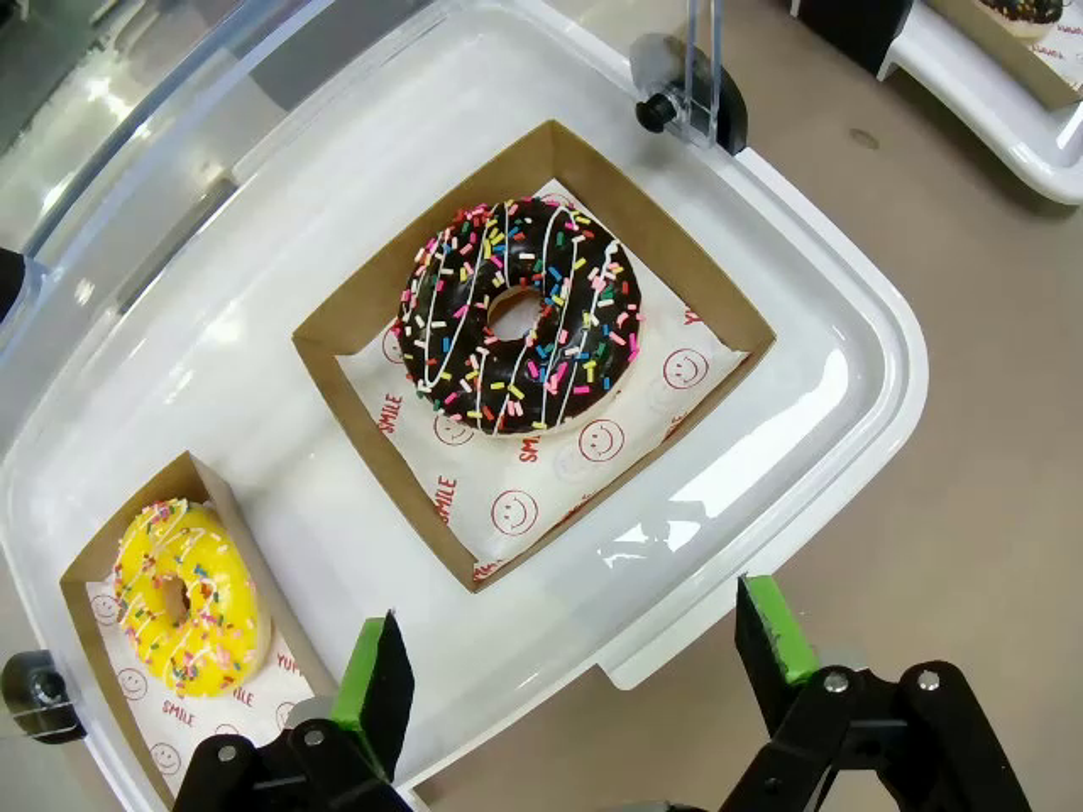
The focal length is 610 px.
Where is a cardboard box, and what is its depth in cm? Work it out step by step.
Pixel: (547, 153)
Edge pixels: (372, 472), (676, 223)
Apparent span = sqrt((676 - 372)^2 + (472 - 223)^2) = 393 px
Physical span ≈ 15.0 cm
Distance from the camera = focal length * physical span / apparent span = 610 * 15.0 / 393 = 23.3 cm
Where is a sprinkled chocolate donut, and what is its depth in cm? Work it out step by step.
Pixel: (525, 384)
Edge pixels: (401, 344), (638, 288)
Apparent span = sqrt((638 - 401)^2 + (344 - 288)^2) = 244 px
Physical span ≈ 9.0 cm
Distance from the camera = focal length * physical span / apparent span = 610 * 9.0 / 244 = 22.5 cm
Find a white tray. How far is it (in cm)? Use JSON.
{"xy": [200, 373], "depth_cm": 28.3}
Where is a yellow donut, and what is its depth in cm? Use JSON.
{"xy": [193, 621], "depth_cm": 22.9}
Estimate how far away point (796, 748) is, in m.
0.074
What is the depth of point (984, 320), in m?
0.226
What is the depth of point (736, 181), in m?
0.228
